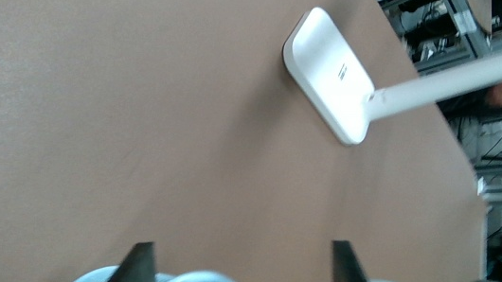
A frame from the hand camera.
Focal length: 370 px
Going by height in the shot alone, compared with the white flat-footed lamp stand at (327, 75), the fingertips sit lower.
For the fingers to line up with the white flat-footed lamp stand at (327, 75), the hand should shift 9 cm to the right.
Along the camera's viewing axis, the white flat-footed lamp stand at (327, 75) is 45 cm out.
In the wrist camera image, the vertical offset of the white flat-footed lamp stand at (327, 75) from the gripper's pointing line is 8 cm up.
